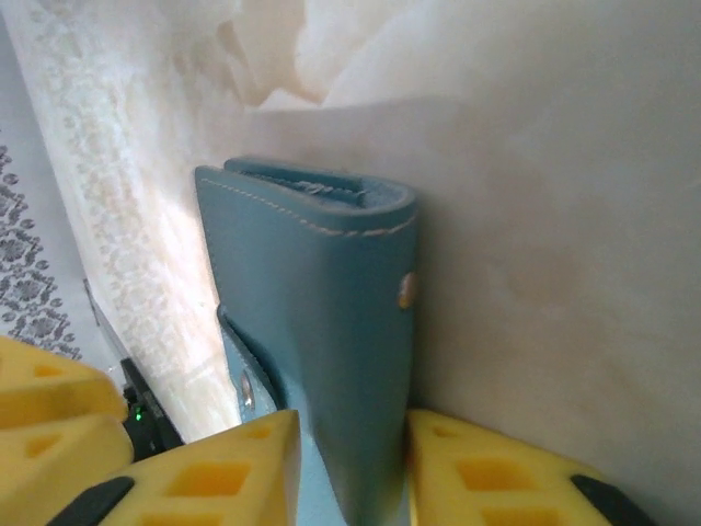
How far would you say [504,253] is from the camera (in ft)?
0.213

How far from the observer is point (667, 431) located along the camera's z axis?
54mm

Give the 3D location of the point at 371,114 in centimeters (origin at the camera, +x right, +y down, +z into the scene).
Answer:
(0.4, -2.8, 7.8)

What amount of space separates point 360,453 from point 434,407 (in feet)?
0.061

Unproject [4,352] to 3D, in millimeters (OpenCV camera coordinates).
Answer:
(-85, 21, 105)

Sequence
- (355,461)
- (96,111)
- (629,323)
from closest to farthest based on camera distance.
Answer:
1. (629,323)
2. (355,461)
3. (96,111)

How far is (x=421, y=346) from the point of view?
8.6 cm

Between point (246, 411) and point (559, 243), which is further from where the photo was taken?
point (246, 411)

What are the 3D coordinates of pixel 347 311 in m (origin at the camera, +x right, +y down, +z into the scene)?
(0.000, 0.007, 0.069)

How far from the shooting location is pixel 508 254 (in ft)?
0.211

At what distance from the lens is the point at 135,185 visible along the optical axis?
0.225 m

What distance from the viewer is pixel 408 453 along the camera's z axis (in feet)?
0.282

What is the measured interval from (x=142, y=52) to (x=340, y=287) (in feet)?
0.470

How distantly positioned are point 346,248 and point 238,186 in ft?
0.118

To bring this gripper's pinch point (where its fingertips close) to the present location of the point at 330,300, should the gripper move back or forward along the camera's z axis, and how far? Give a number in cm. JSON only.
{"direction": "back", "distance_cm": 2.3}

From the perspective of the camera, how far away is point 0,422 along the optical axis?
9.3cm

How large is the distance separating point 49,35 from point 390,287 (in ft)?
1.095

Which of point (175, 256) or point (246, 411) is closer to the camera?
point (246, 411)

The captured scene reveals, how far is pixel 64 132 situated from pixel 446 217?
15.81 inches

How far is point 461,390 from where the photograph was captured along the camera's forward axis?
0.081 m

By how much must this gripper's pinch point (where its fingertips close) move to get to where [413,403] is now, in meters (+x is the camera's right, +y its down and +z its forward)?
(0.013, -0.006, 0.001)

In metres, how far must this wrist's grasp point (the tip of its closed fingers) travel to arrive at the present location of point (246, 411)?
0.039

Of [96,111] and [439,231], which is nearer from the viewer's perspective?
[439,231]

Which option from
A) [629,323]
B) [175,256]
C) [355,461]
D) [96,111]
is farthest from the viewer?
[96,111]

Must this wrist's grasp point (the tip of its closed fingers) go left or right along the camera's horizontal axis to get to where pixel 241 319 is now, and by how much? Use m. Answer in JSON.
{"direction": "left", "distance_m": 0.029}

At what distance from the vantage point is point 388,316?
0.231 ft

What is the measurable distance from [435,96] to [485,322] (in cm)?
3.7
